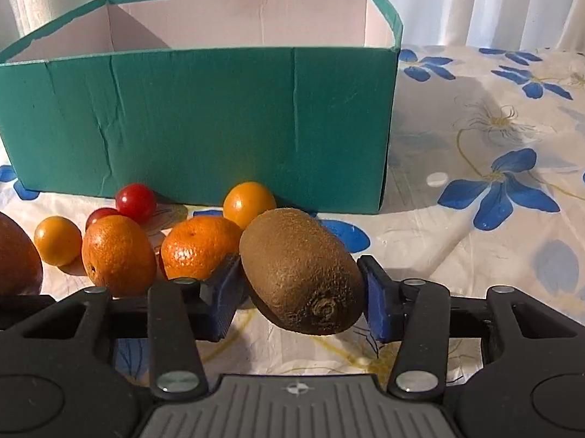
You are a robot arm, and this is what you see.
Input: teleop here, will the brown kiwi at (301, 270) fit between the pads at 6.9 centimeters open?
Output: Yes.
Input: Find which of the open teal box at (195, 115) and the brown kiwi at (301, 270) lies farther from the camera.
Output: The open teal box.
